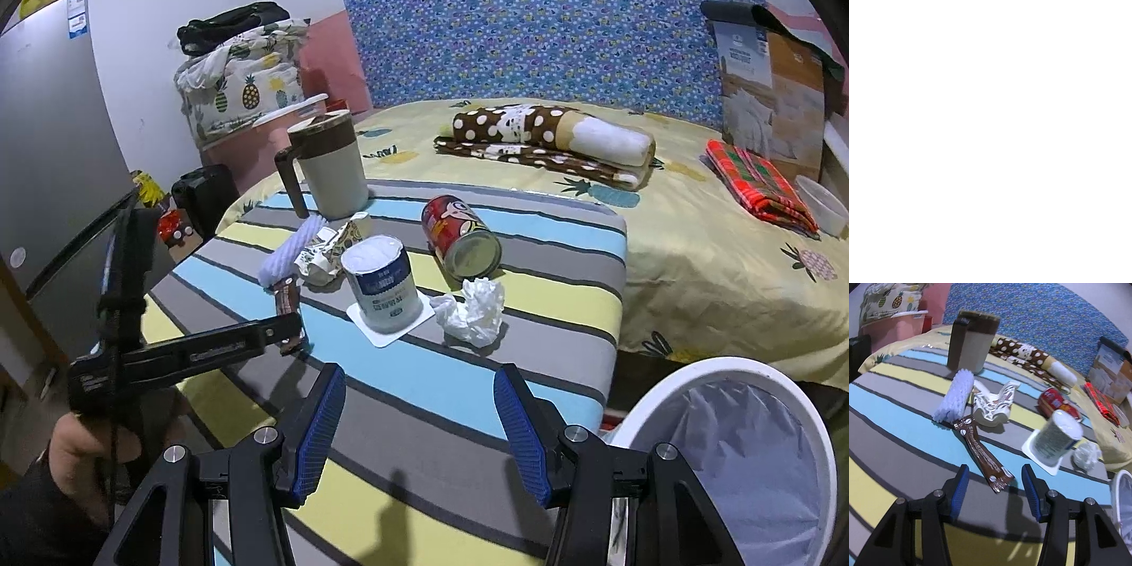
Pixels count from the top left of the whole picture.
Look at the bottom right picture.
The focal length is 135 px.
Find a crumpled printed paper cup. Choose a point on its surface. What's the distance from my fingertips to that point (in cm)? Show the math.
Where the fingertips would meet: at (994, 467), depth ~ 13.1 cm
Crumpled printed paper cup: at (994, 404), depth ~ 16.5 cm
Ahead = object depth - fingertip depth = 16.5 - 13.1 = 3.4 cm
Right of the fingertips ~ 0.0 cm
Down from the fingertips ~ -6.9 cm
Distance = sqrt(ahead**2 + right**2 + down**2) = sqrt(3.4**2 + 0.0**2 + (-6.9)**2) = 7.7 cm
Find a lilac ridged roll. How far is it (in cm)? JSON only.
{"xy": [955, 396], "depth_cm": 15.6}
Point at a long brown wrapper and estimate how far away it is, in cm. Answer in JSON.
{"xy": [981, 450], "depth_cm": 14.2}
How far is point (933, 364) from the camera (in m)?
0.252
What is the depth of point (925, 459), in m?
0.123
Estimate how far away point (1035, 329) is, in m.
0.934
